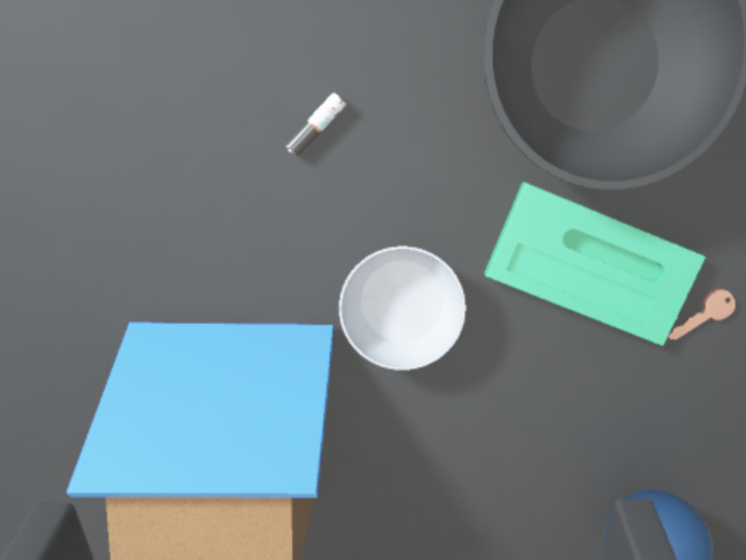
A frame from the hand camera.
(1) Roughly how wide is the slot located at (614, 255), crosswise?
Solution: 13mm
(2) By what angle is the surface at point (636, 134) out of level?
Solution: 35°
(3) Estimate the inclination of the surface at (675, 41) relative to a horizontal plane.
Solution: 34°
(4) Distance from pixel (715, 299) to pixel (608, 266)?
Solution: 79mm
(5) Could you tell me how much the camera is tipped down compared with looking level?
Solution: 79°
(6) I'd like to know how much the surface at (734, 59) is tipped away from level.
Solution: 83°
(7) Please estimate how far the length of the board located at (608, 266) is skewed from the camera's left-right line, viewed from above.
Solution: 21°
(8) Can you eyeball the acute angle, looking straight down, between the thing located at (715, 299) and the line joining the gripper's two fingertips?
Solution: 35°
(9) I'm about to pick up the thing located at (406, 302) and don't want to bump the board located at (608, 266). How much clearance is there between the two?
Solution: 20mm
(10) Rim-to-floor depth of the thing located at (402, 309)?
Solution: 23mm
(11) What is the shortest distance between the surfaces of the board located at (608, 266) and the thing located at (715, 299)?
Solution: 4mm
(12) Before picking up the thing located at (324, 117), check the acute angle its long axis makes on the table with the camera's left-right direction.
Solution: 46°
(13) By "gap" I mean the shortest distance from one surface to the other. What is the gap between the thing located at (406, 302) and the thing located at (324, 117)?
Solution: 77mm
